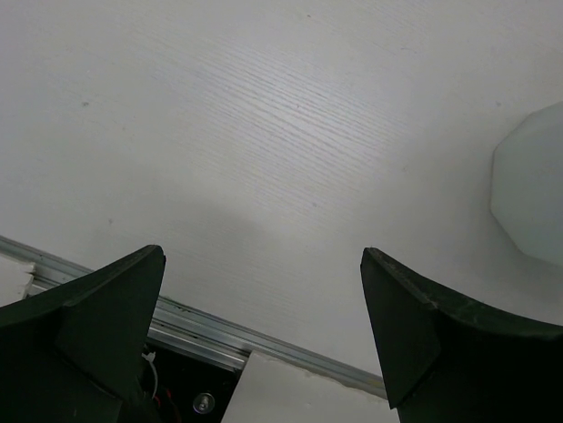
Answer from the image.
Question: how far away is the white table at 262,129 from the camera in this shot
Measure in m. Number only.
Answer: 0.332

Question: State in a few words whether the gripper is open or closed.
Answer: It is open.

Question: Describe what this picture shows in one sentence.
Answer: Two dark gripper fingers hang over a whitish surface with a faint wood grain, with a pale, angular-edged object at the right and a metal rail and a dark gap with wires near the bottom.

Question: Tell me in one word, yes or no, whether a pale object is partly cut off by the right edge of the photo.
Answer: Yes

